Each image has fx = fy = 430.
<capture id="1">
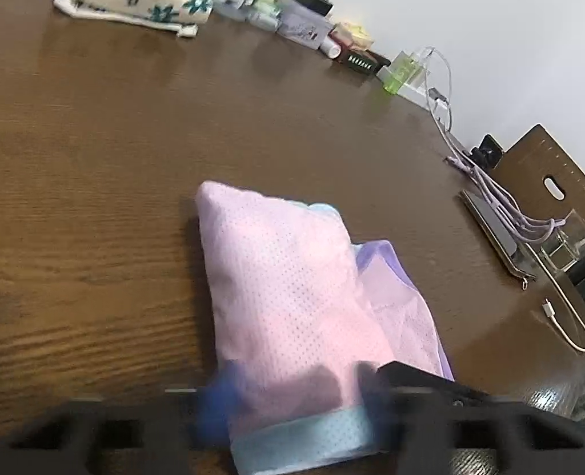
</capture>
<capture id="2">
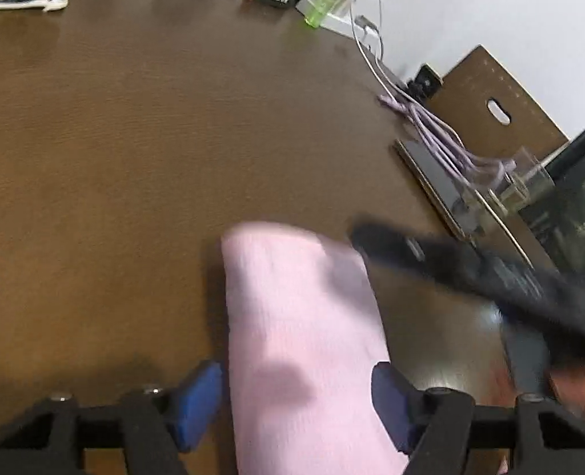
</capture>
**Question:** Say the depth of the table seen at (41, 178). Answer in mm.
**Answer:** 215

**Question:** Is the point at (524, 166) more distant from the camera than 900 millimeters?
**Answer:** No.

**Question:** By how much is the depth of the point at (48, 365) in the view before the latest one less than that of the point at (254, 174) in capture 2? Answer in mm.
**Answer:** 186

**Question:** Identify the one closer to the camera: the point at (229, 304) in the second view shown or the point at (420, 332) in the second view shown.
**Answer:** point at (229, 304) in the second view shown

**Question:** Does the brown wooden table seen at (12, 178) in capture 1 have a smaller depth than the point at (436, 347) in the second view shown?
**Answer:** Yes.

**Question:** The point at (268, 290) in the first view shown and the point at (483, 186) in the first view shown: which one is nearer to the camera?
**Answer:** point at (268, 290) in the first view shown

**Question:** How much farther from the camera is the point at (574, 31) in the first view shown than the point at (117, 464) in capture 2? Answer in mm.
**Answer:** 1022

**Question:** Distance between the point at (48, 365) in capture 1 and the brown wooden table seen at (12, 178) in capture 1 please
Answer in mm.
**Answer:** 111

